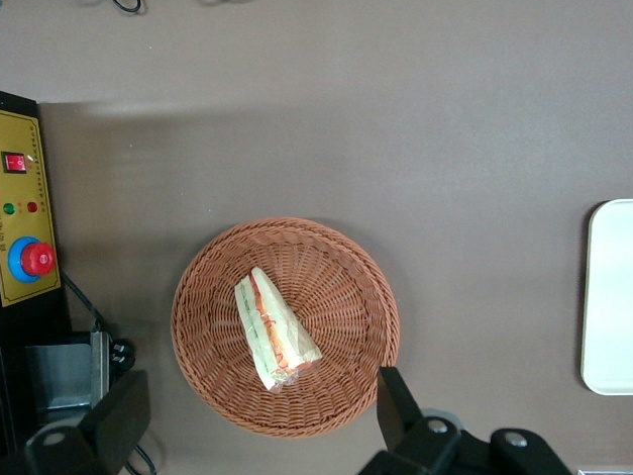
[request] The surface at 59,319 — depth?
[A] 16.8 centimetres [B] 30.3 centimetres [C] 97.8 centimetres [D] 54.4 centimetres
[reply] D
[request] depth of the surface at 522,70
[A] 49.3 centimetres [B] 28.3 centimetres [C] 86.1 centimetres [D] 16.2 centimetres
[reply] A
[request] Estimate the real-world distance between the surface at 298,309 and the surface at 123,347.
[A] 24.9 centimetres [B] 195.8 centimetres [C] 98.4 centimetres [D] 49.5 centimetres
[reply] A
